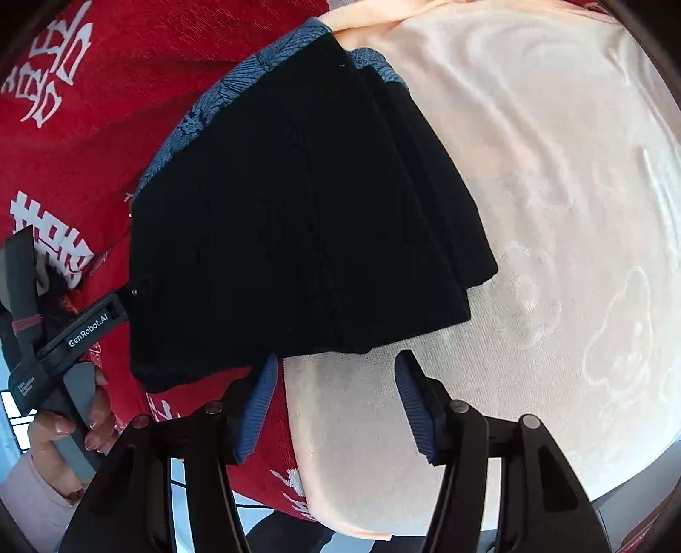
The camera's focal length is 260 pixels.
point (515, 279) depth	11.5 centimeters
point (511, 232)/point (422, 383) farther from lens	point (511, 232)
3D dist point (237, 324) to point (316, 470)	13.1 centimeters
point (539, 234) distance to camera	10.9 centimeters
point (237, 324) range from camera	13.5 centimeters
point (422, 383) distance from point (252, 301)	9.0 centimeters
